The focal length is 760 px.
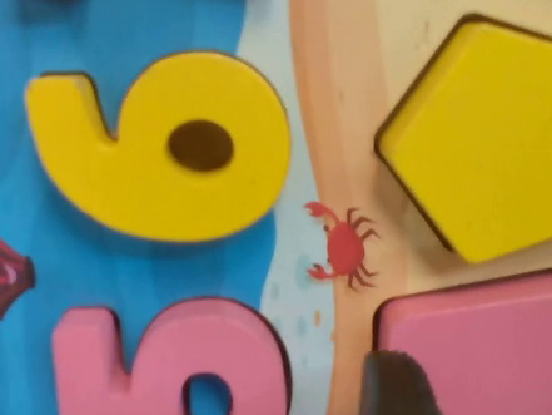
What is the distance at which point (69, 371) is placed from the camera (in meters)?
0.123

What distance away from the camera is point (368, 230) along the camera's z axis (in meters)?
0.125

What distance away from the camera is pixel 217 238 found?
4.91 inches

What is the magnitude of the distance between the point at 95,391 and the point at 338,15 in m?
0.071

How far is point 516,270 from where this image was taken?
0.127 meters

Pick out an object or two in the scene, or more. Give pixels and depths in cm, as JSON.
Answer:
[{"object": "pink trapezoid", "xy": [501, 367], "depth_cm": 12.4}]

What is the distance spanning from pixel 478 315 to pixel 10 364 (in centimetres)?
7.9

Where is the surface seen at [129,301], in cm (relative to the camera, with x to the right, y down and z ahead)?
(-2.5, 1.6, 12.7)

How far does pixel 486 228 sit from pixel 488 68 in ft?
0.079

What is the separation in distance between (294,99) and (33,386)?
6.7 cm

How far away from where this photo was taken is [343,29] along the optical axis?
0.385 feet

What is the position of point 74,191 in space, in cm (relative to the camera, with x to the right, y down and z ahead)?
(-3.0, -0.2, 11.5)

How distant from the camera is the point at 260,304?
12.8 cm

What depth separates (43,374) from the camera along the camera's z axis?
131 mm

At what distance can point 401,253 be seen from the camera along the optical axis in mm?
126
